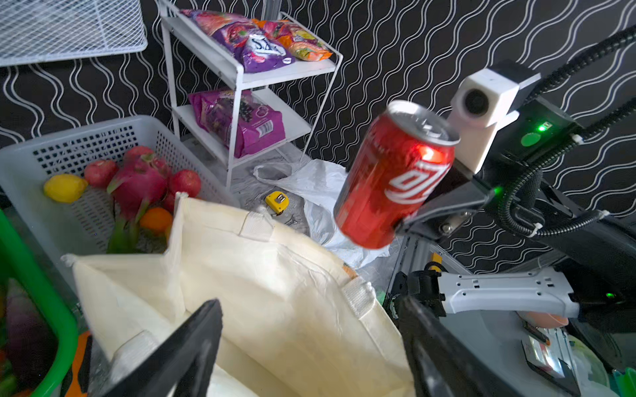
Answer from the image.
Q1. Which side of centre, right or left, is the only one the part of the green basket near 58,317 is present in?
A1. left

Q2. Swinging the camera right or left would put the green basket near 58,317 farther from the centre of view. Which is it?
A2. right

